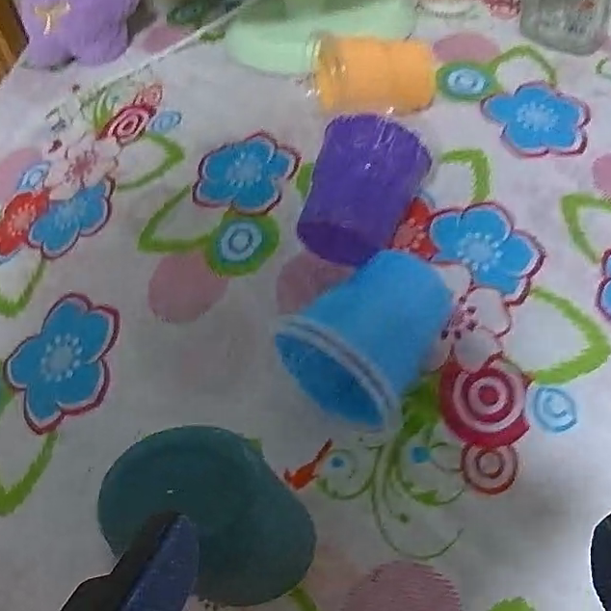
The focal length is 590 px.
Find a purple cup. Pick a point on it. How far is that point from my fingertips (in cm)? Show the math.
Where the fingertips would meet: at (398, 523), depth ≈ 12.9 cm
Purple cup: at (368, 170), depth ≈ 31.8 cm
Forward = object depth - fingertip depth = 31.8 - 12.9 = 18.9 cm
Right of the fingertips ≈ -1.5 cm
Down from the fingertips ≈ -14.2 cm
Total distance = √(forward² + right² + down²) = √(18.9² + (-1.5)² + (-14.2)²) = 23.7 cm
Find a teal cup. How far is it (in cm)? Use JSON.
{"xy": [207, 474], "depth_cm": 19.1}
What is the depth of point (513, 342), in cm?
33.1
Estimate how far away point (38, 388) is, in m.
0.325
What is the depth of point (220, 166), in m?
0.405
